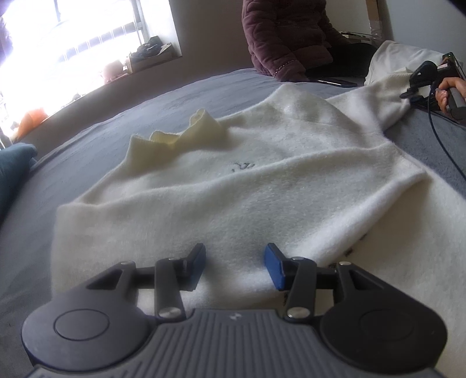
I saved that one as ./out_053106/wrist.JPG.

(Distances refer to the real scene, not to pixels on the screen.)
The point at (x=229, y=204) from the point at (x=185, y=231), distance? 1.8 inches
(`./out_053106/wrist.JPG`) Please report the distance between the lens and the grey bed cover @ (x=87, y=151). 18.2 inches
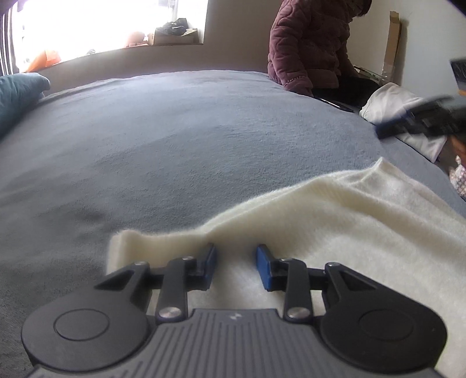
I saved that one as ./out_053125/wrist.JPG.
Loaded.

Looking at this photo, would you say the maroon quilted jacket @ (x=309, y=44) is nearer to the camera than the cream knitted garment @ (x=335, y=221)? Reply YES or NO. NO
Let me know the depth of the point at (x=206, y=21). 48.1 inches
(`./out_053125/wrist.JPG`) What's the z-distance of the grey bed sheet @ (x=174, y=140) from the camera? 12.3 inches
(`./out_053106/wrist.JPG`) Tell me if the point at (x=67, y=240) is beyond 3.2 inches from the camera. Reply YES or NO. YES
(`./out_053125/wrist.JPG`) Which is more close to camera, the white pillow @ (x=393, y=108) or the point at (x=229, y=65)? the white pillow @ (x=393, y=108)
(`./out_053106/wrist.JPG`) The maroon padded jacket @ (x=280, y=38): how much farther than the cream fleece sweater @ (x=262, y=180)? 15.2 inches
